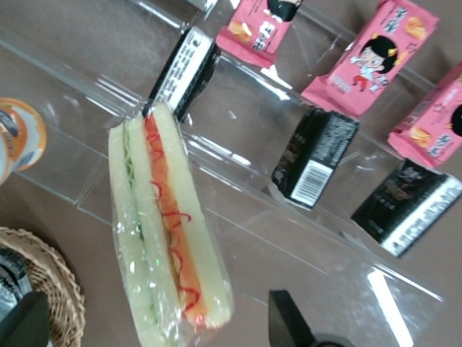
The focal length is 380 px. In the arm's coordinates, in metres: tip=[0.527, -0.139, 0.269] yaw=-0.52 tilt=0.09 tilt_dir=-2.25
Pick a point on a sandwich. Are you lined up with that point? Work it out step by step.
Sandwich: at (165, 238)
Going straight down, the gripper lands at: (168, 244)
Offset right in the picture ≈ -0.002 m
Offset up in the picture ≈ 0.002 m
Picture right, in the arm's axes = (cos(yaw), sin(yaw)) = (cos(-0.52), sin(-0.52)) = (0.868, -0.497)
Picture up, in the arm's axes = (-sin(yaw), cos(yaw)) = (0.497, 0.868)
Move = offset right × picture right + offset up × picture up = -0.002 × (0.868, -0.497) + 0.002 × (0.497, 0.868) = (-0.001, 0.003) m
Target = tip + move = (0.527, -0.139) + (-0.001, 0.003) = (0.526, -0.136) m
Length of the move = √((-0.001)² + 0.003²) = 0.003 m
Lined up (within 0.02 m)? 0.003 < 0.02, so yes
